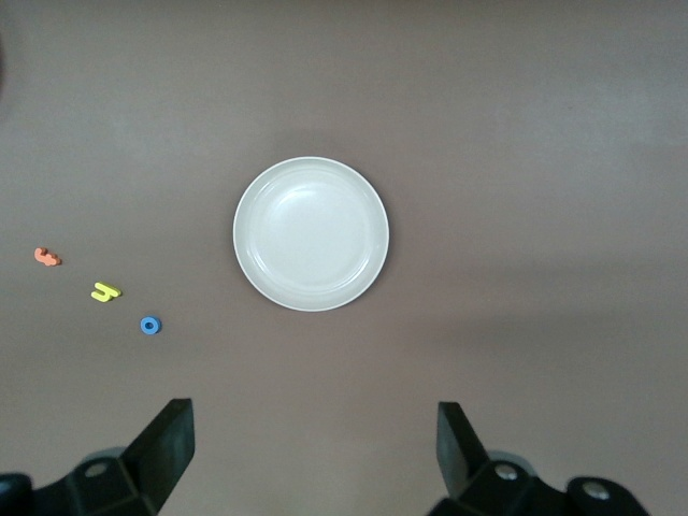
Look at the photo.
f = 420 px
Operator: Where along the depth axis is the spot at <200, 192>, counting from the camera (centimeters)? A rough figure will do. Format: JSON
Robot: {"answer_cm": 55}
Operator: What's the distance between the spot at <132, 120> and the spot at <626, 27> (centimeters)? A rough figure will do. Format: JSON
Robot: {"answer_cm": 63}
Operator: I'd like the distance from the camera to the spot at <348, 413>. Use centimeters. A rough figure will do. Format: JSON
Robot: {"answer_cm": 60}
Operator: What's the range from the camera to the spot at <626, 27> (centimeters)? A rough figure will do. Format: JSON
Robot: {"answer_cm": 50}
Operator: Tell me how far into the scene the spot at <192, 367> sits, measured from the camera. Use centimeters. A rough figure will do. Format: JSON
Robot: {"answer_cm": 59}
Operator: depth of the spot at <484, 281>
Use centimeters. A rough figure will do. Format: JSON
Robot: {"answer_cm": 56}
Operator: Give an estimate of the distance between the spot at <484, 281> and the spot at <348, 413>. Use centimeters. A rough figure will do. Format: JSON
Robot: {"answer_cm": 27}
